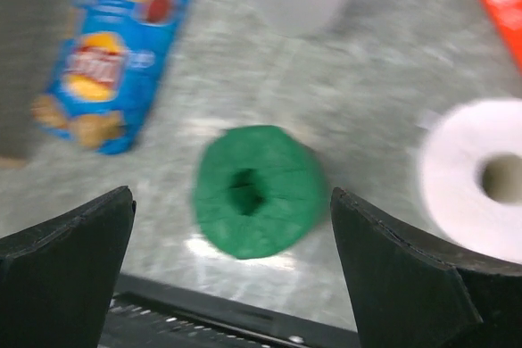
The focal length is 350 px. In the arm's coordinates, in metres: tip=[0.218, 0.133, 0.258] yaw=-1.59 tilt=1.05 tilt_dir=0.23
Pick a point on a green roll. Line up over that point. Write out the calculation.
Green roll: pixel (261, 188)
Where the gripper would land: (306, 197)
Gap right in the image: about -0.040 m
Gap up in the image: about 0.007 m
Image right, in the arm's axes = (cos(yaw), sin(yaw)) = (cos(-1.59), sin(-1.59)) = (-0.019, -1.000)
Image up, in the arm's axes = (-sin(yaw), cos(yaw)) = (1.000, -0.019)
Move = gap right * image right + gap up * image up = -0.040 * (-0.019, -1.000) + 0.007 * (1.000, -0.019) = (0.008, 0.040) m
Target = tip + move = (0.218, 0.133) + (0.008, 0.040) = (0.226, 0.173) m
Distance to move = sqrt(0.008^2 + 0.040^2) = 0.041 m
Already lined up (within 0.02 m)? 0.041 >= 0.02, so no
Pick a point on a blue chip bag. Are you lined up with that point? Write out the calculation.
Blue chip bag: pixel (130, 4)
Where the gripper would land: (306, 197)
Gap right in the image: about -0.250 m
Gap up in the image: about 0.256 m
Image right, in the arm's axes = (cos(yaw), sin(yaw)) = (cos(-1.59), sin(-1.59)) = (-0.019, -1.000)
Image up, in the arm's axes = (-sin(yaw), cos(yaw)) = (1.000, -0.019)
Move = gap right * image right + gap up * image up = -0.250 * (-0.019, -1.000) + 0.256 * (1.000, -0.019) = (0.261, 0.245) m
Target = tip + move = (0.218, 0.133) + (0.261, 0.245) = (0.479, 0.378) m
Distance to move = sqrt(0.261^2 + 0.245^2) = 0.358 m
Lined up (within 0.02 m)? 0.358 >= 0.02, so no
